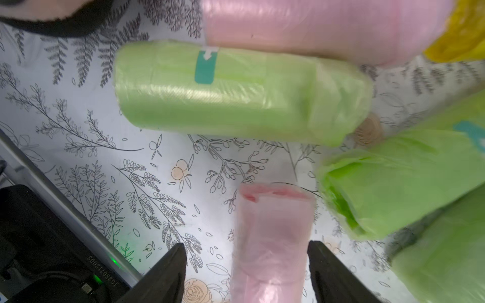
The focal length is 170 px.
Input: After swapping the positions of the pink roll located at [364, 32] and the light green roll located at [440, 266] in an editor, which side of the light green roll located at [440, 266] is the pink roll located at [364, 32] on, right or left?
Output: Right.
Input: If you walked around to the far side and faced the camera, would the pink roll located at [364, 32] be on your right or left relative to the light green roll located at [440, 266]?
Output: Right.
